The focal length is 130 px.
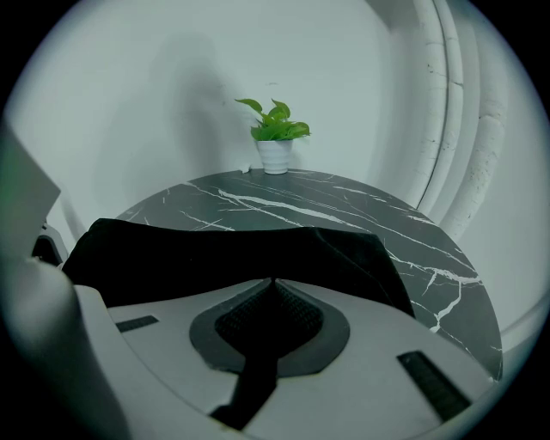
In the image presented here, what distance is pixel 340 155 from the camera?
19.67 inches

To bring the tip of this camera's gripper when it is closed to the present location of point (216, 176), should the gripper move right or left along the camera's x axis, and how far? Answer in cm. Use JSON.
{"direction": "left", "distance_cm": 19.0}

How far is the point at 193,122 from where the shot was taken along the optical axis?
0.318m

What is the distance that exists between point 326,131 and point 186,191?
530 millimetres

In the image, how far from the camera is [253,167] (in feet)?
1.483

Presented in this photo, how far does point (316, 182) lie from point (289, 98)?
31.3cm

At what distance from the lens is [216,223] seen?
193 millimetres

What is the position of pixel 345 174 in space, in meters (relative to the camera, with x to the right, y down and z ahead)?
(0.336, -0.206, 0.560)

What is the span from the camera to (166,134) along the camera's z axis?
1.006ft

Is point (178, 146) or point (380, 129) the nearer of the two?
point (178, 146)

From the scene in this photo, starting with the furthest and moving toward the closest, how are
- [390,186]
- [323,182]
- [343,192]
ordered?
[390,186], [323,182], [343,192]

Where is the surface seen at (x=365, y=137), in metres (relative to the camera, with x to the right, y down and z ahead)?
(0.419, -0.369, 0.470)

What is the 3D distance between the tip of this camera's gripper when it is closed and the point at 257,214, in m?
0.120

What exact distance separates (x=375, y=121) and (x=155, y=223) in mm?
862

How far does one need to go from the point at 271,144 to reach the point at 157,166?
40.5 cm

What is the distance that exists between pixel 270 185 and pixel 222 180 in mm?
155

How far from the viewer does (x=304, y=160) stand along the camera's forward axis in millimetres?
480

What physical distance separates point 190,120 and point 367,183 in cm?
84.8

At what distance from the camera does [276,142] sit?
0.314 metres

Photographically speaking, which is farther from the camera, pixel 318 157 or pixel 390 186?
pixel 390 186

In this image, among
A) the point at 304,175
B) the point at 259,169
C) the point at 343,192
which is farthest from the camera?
the point at 259,169

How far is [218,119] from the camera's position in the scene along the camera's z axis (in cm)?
33.7

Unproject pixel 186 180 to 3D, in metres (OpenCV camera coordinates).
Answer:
(-0.322, -0.138, 0.410)

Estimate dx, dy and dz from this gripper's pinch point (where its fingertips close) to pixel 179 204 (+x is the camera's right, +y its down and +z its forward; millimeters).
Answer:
(-209, -85, 149)

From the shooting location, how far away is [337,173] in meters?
0.545

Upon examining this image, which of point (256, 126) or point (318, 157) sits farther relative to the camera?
point (318, 157)
